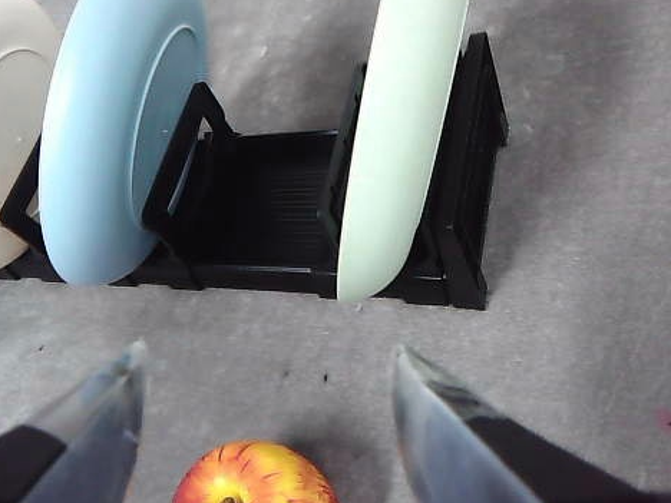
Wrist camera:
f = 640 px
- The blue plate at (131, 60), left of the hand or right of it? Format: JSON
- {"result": "left"}
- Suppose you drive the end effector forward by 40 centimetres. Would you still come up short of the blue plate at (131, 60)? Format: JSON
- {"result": false}
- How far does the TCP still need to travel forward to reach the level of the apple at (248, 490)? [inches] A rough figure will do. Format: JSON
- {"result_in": 4}
